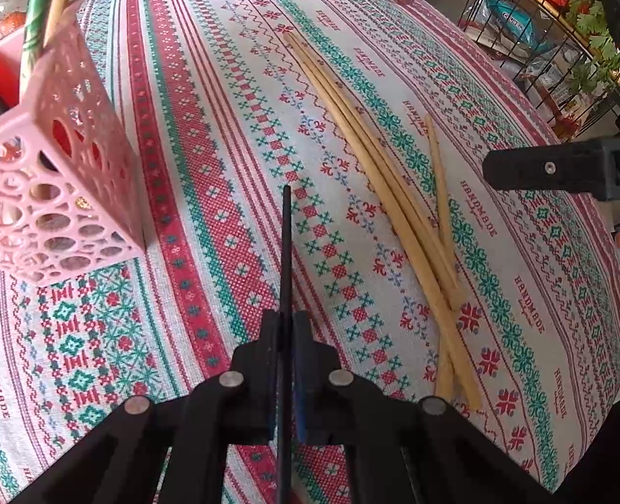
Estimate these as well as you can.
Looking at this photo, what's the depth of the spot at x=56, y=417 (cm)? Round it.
9 cm.
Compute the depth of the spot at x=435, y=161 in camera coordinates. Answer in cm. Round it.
Roughly 17 cm.
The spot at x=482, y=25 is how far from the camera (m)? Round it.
It's roughly 0.36 m from the lens.
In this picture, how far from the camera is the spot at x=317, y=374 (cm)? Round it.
It's roughly 8 cm from the lens.
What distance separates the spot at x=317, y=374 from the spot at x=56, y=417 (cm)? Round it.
~13 cm
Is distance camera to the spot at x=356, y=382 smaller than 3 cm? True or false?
False
